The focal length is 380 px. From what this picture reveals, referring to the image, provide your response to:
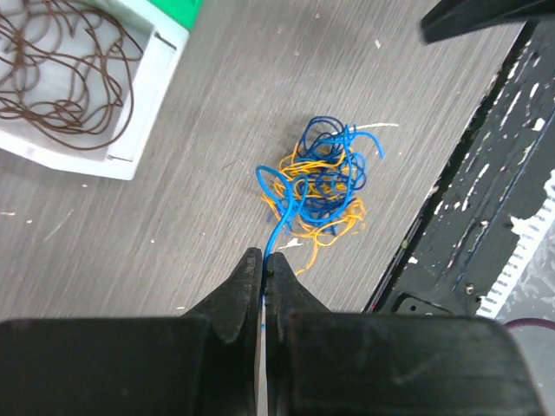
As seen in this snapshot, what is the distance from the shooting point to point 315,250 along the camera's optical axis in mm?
359

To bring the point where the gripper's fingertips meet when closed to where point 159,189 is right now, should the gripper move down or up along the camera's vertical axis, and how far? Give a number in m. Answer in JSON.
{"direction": "up", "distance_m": 0.035}

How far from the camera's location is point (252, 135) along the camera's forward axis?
1.067ft

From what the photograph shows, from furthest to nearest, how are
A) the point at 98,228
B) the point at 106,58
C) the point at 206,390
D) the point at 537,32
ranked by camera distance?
the point at 537,32 > the point at 98,228 > the point at 106,58 > the point at 206,390

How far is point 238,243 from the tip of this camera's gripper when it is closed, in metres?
0.20

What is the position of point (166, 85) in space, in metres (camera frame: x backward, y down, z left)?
(-0.276, -0.091, 0.082)

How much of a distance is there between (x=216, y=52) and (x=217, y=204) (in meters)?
0.13

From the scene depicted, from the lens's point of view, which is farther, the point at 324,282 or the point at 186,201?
the point at 324,282

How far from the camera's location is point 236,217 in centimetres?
33.9

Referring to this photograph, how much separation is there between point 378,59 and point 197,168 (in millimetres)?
184

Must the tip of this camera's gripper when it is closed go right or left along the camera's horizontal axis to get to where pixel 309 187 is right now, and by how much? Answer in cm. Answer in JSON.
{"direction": "right", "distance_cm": 3.4}

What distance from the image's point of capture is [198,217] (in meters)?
0.33

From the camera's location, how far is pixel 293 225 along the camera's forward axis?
13.72 inches

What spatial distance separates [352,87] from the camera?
33.1cm

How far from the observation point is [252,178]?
333 millimetres

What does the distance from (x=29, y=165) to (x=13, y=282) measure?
106mm

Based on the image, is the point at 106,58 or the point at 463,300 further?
the point at 463,300

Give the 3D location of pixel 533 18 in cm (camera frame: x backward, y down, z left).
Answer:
(-14.8, -7.4, -10.0)

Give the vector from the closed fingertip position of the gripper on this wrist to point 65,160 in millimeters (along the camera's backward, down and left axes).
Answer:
(-88, -49, 131)

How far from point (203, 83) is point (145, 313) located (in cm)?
21.3

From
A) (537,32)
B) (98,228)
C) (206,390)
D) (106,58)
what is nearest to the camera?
(206,390)

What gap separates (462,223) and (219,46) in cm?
28.5

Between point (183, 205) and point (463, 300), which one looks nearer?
point (183, 205)

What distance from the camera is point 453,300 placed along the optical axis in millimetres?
393

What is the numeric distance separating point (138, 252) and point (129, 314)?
61 mm

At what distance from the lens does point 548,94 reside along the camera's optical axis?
362 millimetres

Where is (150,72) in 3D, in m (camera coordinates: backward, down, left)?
(-0.264, -0.097, 0.091)
